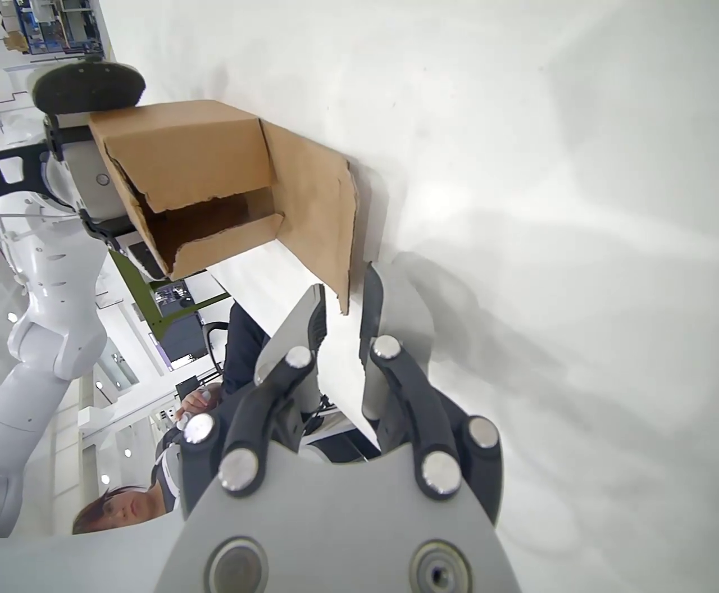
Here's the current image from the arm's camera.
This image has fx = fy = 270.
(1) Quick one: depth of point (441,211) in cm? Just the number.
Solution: 8.4
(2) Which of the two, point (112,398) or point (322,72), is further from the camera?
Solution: point (112,398)
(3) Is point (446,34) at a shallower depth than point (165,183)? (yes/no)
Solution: Yes.
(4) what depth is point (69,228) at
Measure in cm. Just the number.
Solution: 29.2
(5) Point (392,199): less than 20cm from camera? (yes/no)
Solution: Yes.
